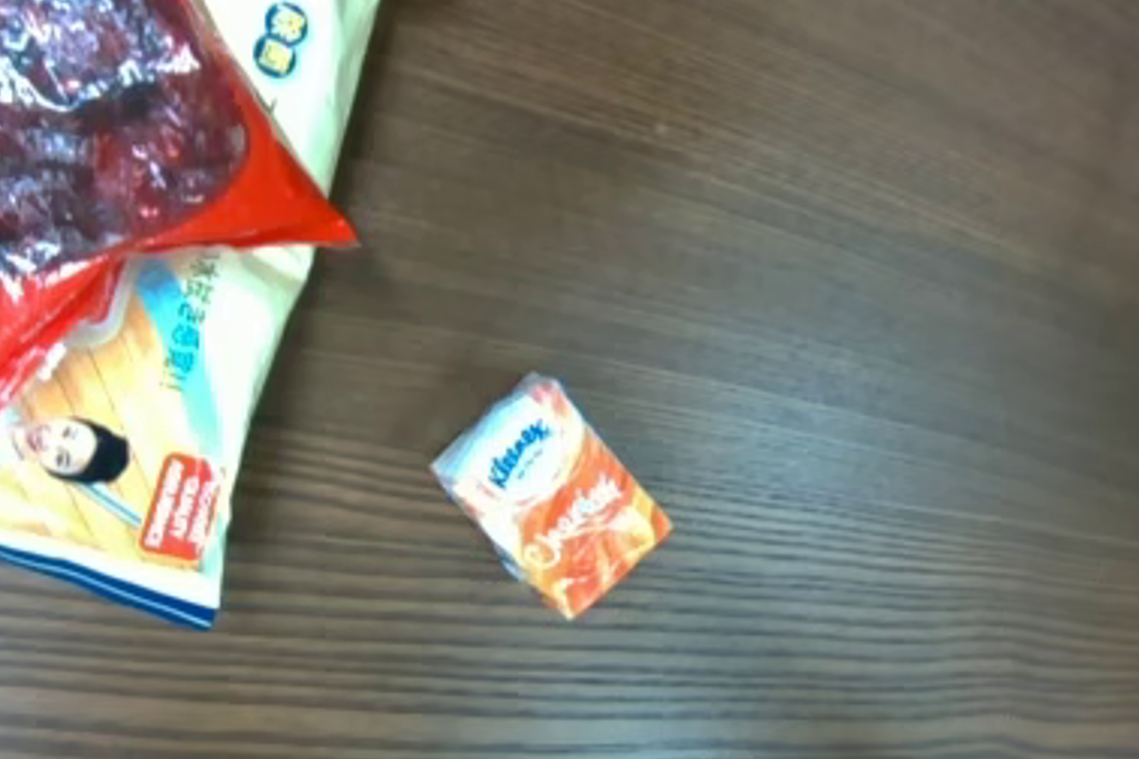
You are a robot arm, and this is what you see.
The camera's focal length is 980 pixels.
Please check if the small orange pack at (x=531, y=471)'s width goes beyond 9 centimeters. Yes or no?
no
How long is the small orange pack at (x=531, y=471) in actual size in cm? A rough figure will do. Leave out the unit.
7
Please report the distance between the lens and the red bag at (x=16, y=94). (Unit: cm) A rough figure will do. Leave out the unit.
22
